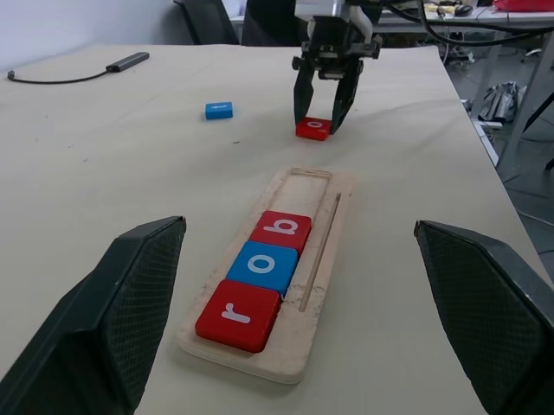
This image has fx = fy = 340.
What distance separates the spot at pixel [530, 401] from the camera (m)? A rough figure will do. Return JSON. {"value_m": 0.06}
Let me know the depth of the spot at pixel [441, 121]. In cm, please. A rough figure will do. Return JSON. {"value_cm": 34}
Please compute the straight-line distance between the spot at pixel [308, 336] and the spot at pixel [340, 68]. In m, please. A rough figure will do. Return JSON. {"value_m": 0.26}
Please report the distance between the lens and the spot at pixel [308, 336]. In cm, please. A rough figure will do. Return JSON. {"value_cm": 14}
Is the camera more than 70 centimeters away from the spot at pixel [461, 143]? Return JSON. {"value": false}
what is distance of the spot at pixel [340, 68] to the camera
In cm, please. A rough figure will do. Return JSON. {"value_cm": 31}
